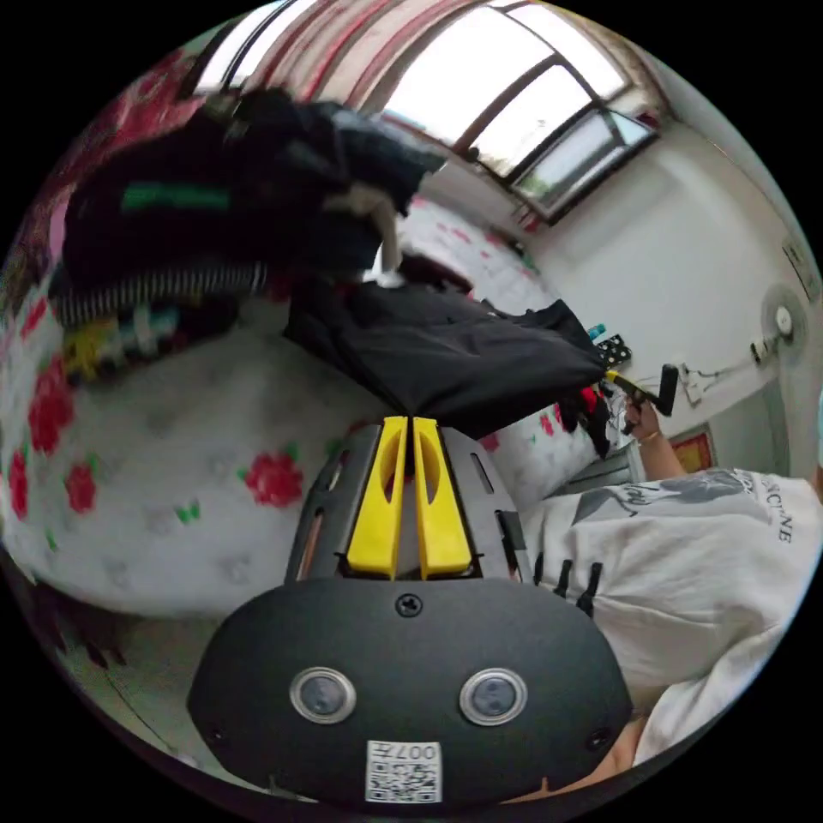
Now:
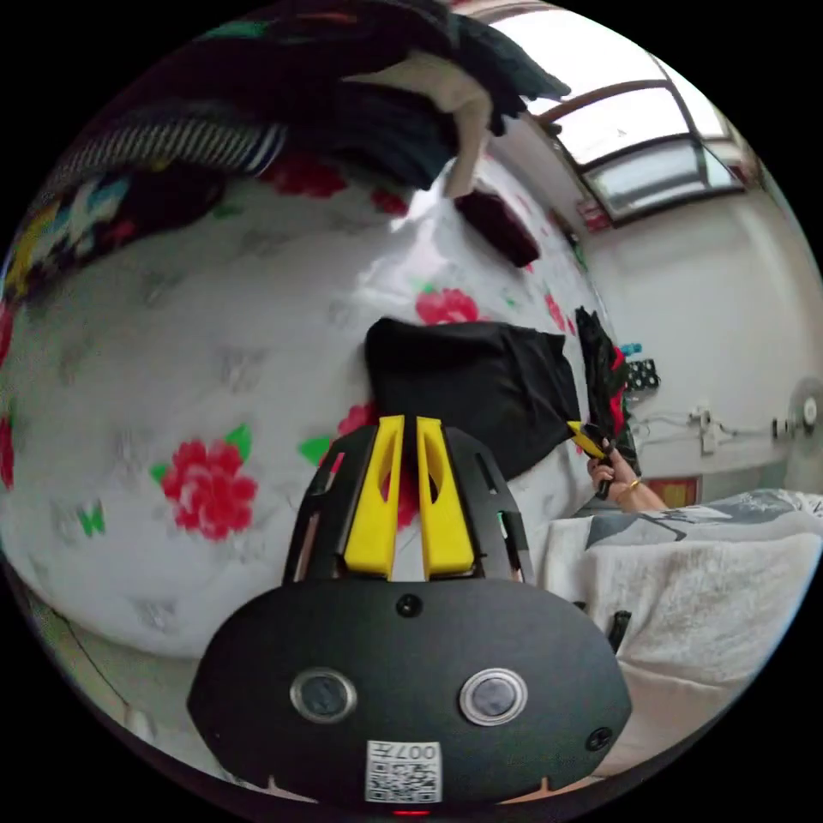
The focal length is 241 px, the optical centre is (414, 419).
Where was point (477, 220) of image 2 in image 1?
[416, 276]
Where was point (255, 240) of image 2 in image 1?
[272, 338]
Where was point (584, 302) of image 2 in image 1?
[540, 303]
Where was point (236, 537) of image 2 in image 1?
[293, 505]
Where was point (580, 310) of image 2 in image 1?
[531, 314]
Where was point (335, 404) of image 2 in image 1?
[340, 425]
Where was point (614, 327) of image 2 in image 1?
[577, 317]
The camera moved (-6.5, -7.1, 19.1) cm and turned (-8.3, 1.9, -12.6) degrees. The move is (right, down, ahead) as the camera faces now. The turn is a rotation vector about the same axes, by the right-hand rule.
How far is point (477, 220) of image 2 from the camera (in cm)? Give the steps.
Match in image 1: (416, 276)
Lens distortion: too large to triangulate
Depth by eye ≈ 49.9 cm
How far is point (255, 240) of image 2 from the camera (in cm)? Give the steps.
Match in image 1: (272, 338)
Lens distortion: too large to triangulate
Depth by eye ≈ 21.5 cm
